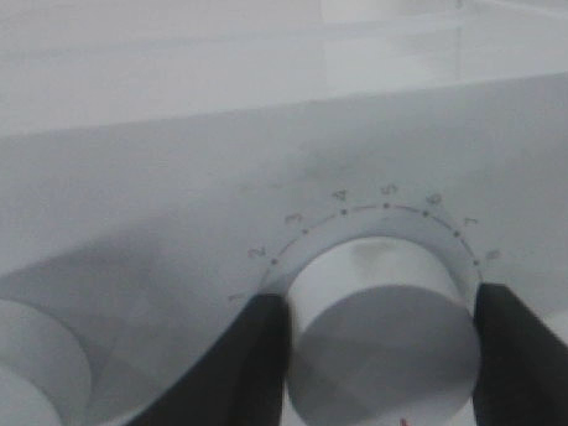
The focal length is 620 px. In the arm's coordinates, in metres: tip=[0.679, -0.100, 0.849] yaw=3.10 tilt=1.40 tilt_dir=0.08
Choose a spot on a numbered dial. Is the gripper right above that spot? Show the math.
Numbered dial: at (379, 365)
Where the gripper would land: (367, 337)
Offset right in the image ≈ 0.012 m
Offset up in the image ≈ 0.003 m
Image right, in the arm's axes = (cos(yaw), sin(yaw)) = (cos(3.10), sin(3.10)) = (-0.999, 0.042)
Image up, in the arm's axes = (-sin(yaw), cos(yaw)) = (-0.042, -0.999)
Move = offset right · image right + offset up · image up = 0.012 · (-0.999, 0.042) + 0.003 · (-0.042, -0.999) = (-0.012, -0.002) m
New position = tip + move = (0.679, -0.100) + (-0.012, -0.002) = (0.667, -0.102) m
Length of the move = √((-0.012)² + (-0.002)²) = 0.012 m
Lined up (within 0.02 m)? 0.012 < 0.02, so yes
